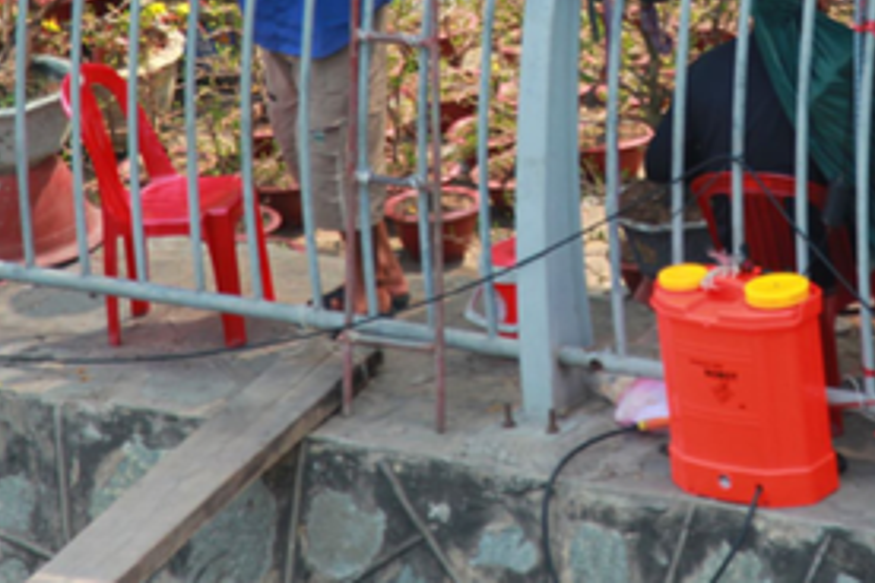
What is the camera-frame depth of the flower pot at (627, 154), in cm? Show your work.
Opposite edges: (579, 147), (649, 146)
Physical size parallel to the image plane ~ 16.8 cm
Size in pixels = sqrt((649 - 579)**2 + (147 - 146)**2) = 70 px
Focal length ~ 4710 px
Distance = focal length * physical size / size in pixels = 4710 * 16.8 / 70 = 1130.4 cm
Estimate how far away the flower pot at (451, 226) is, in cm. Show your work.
Opposite edges: (386, 222), (477, 222)
Physical size parallel to the image plane ~ 21.6 cm
Size in pixels = 477 - 386 = 91 px
Distance = focal length * physical size / size in pixels = 4710 * 21.6 / 91 = 1118.0 cm
